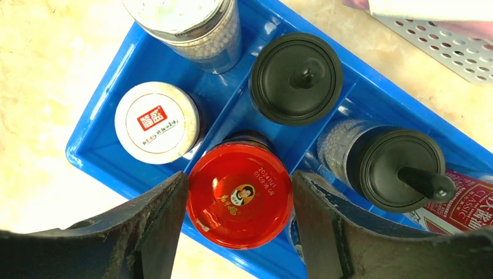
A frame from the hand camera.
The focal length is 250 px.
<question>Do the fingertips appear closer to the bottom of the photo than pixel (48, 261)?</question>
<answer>No.</answer>
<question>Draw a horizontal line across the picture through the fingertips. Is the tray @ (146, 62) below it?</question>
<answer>No.</answer>
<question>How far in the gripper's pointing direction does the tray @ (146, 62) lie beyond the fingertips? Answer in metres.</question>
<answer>Close to 0.112 m.</answer>
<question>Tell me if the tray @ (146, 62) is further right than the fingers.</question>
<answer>no</answer>
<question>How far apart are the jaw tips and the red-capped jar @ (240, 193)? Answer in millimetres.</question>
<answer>Distance is 11 mm.</answer>
